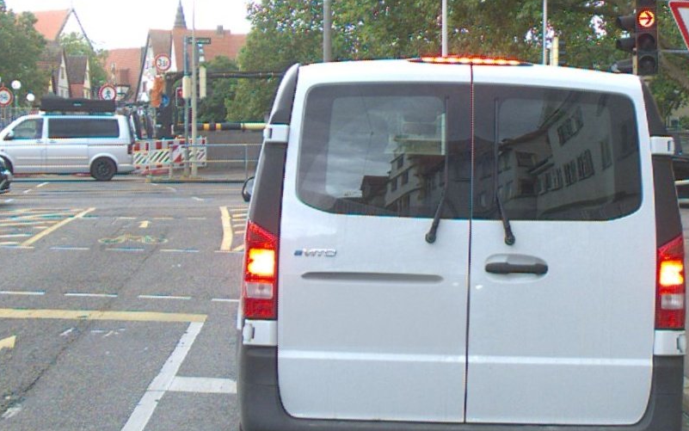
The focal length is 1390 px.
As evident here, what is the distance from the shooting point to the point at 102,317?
11.8 metres

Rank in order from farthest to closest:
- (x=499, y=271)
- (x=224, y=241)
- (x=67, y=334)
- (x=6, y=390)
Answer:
(x=224, y=241) > (x=67, y=334) > (x=6, y=390) > (x=499, y=271)

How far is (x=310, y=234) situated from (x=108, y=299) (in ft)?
25.8

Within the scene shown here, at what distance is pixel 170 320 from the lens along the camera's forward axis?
11855 millimetres

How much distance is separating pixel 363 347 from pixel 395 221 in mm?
488

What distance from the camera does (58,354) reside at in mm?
10085

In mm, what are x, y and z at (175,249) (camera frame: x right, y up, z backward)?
(-2206, -423, -18269)

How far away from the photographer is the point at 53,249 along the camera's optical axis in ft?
59.2

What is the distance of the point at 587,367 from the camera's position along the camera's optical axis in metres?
5.49

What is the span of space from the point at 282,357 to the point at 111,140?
36.7m

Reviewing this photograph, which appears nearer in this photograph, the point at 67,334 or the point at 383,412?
the point at 383,412

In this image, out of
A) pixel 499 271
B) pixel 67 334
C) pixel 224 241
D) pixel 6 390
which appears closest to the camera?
pixel 499 271

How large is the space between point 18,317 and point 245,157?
36.6 metres

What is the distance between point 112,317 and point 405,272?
22.4 feet

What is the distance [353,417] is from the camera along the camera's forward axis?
17.9 ft

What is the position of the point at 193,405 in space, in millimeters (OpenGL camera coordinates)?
(-888, -1074, -8311)

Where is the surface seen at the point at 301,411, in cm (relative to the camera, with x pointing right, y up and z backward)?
(-17, -73, -548)

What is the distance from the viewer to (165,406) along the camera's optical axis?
8.36 metres

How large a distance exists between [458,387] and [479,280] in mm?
405

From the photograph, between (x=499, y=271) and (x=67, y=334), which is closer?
(x=499, y=271)

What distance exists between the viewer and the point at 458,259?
5.41m

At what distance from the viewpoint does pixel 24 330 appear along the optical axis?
11.2 metres
